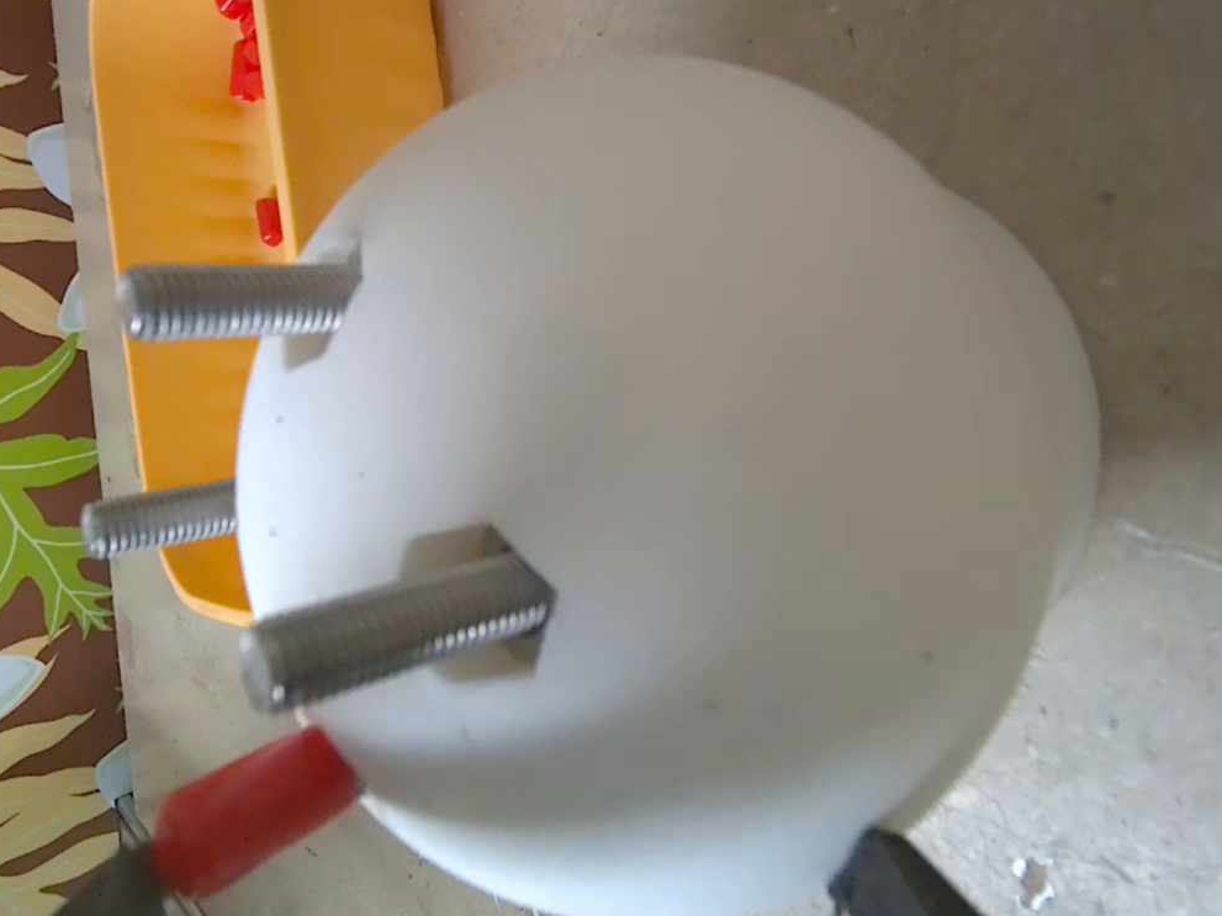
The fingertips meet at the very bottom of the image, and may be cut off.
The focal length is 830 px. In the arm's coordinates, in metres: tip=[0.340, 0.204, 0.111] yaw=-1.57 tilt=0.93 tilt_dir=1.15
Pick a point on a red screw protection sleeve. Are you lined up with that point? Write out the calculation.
Red screw protection sleeve: pixel (249, 806)
Where the gripper would land if lowered straight down: (506, 894)
Gap right in the image: about -0.021 m
Gap up in the image: about 0.008 m
Image right, in the arm's axes = (cos(yaw), sin(yaw)) = (cos(-1.57), sin(-1.57)) = (0.001, -1.000)
Image up, in the arm's axes = (-sin(yaw), cos(yaw)) = (1.000, 0.001)
Move = gap right * image right + gap up * image up = -0.021 * (0.001, -1.000) + 0.008 * (1.000, 0.001) = (0.008, 0.021) m
New position = tip + move = (0.340, 0.204) + (0.008, 0.021) = (0.348, 0.225) m
Length of the move = sqrt(0.008^2 + 0.021^2) = 0.022 m
Lined up (within 0.02 m)? 0.022 >= 0.02, so no
